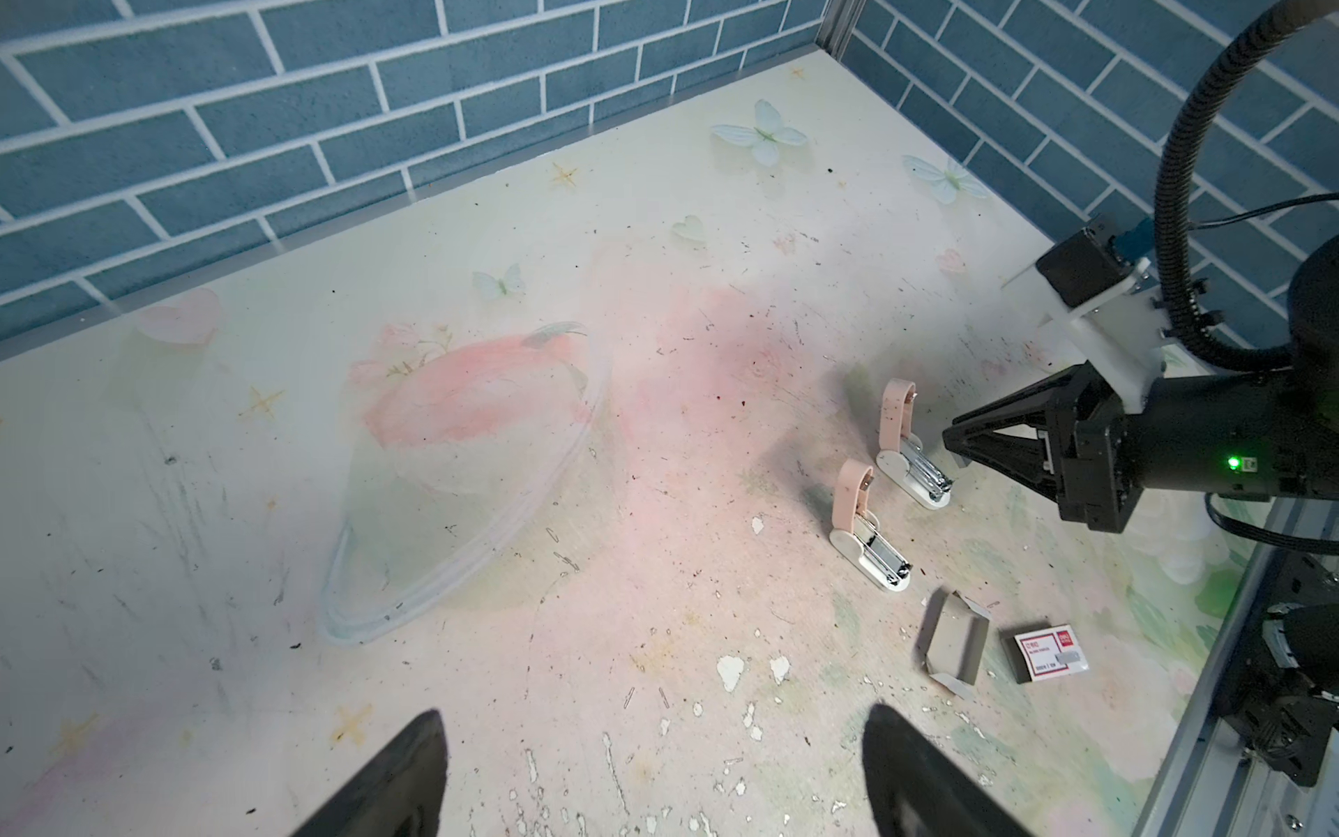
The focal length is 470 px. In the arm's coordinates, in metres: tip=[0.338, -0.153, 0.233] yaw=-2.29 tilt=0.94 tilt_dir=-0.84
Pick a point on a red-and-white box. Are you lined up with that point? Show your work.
Red-and-white box: at (1050, 653)
Spot straight below the gripper: (591, 714)
Offset right in the picture ≈ 0.336 m
Offset up in the picture ≈ 0.032 m
Picture right, in the arm's axes = (cos(yaw), sin(yaw)) = (cos(-2.29), sin(-2.29)) = (-0.659, -0.752)
Picture up, in the arm's axes = (-sin(yaw), cos(yaw)) = (0.752, -0.659)
Move = offset right × picture right + offset up × picture up = 0.336 × (-0.659, -0.752) + 0.032 × (0.752, -0.659) = (-0.197, -0.274) m
Goal = tip + move = (0.338, -0.153) + (-0.197, -0.274) = (0.141, -0.427) m
Length of the move = √((-0.197)² + (-0.274)²) = 0.337 m
Lined up (within 0.02 m)? 0.337 ≥ 0.02, so no
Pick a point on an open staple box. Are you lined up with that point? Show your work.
Open staple box: at (956, 637)
Spot straight below the gripper: (591, 714)
Offset right in the picture ≈ 0.270 m
Offset up in the picture ≈ 0.044 m
Picture right, in the arm's axes = (cos(yaw), sin(yaw)) = (cos(-2.29), sin(-2.29)) = (-0.659, -0.752)
Picture up, in the arm's axes = (-sin(yaw), cos(yaw)) = (0.752, -0.659)
Move = offset right × picture right + offset up × picture up = 0.270 × (-0.659, -0.752) + 0.044 × (0.752, -0.659) = (-0.145, -0.232) m
Goal = tip + move = (0.338, -0.153) + (-0.145, -0.232) = (0.193, -0.385) m
Length of the move = √((-0.145)² + (-0.232)²) = 0.274 m
Lined up (within 0.02 m)? 0.274 ≥ 0.02, so no
